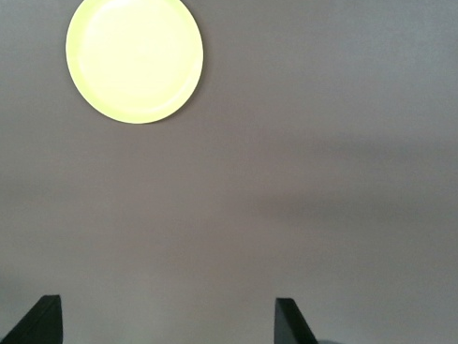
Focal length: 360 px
Question: How much lateral travel brings the tool tip in line with the yellow plate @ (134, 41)?
Answer: That's 2.8 in to the left.

Question: How much reach is still needed along the approach axis to get level with the yellow plate?
Answer: 14.1 in in the pointing direction.

